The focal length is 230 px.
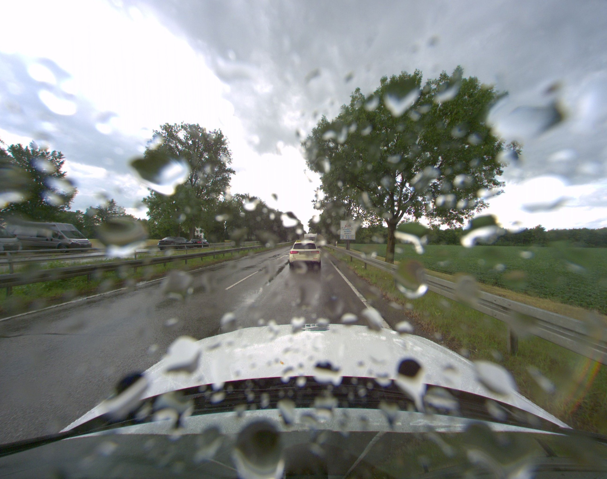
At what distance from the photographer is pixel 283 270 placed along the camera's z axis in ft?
37.1

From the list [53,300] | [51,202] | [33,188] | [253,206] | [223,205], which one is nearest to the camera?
[53,300]

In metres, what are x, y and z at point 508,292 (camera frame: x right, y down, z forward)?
(9.97, 2.65, 11.28)

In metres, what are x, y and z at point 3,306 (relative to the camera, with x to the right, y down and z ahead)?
(-6.89, 1.53, 5.14)

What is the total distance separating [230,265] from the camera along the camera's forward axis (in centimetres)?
1429

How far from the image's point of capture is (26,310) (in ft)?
17.6

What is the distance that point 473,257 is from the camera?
35009 mm

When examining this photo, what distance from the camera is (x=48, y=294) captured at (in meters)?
6.08

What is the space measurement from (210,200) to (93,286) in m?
40.4

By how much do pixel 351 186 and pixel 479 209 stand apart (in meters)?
7.68

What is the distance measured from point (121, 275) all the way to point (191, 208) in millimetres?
35044

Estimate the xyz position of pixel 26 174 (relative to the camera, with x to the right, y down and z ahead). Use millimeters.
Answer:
(-32174, -7156, 25998)

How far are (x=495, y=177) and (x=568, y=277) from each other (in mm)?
10116

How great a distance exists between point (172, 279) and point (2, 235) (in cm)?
2119

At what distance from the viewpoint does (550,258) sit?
35368mm

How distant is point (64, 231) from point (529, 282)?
119 ft

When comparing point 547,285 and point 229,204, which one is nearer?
point 547,285

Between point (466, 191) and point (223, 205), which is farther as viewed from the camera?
point (223, 205)

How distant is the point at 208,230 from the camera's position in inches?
2163

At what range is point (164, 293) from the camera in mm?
6556

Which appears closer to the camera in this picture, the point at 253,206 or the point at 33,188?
the point at 33,188

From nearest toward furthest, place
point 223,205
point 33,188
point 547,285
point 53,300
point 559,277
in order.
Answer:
1. point 53,300
2. point 547,285
3. point 559,277
4. point 33,188
5. point 223,205

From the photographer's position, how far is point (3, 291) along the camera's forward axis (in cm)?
616
